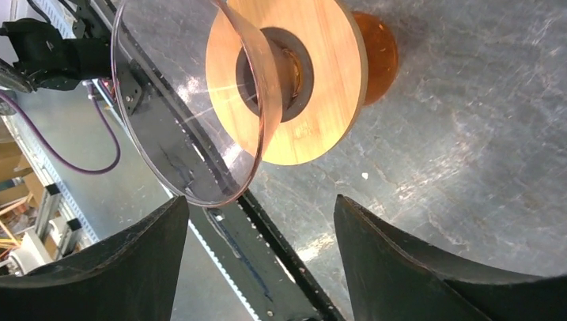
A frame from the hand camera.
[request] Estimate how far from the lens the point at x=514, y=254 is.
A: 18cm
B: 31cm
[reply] B
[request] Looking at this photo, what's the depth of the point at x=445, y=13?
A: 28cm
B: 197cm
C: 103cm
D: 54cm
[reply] A
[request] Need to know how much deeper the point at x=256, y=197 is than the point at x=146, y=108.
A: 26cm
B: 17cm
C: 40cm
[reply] A
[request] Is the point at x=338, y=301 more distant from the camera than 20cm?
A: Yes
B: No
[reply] A
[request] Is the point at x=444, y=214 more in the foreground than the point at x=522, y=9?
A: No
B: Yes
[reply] A
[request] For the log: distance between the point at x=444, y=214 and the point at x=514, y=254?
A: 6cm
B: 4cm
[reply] A
